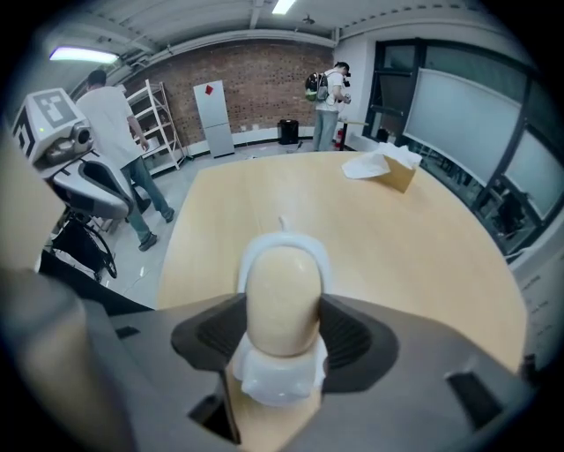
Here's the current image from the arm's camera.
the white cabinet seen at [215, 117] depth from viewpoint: 1182 mm
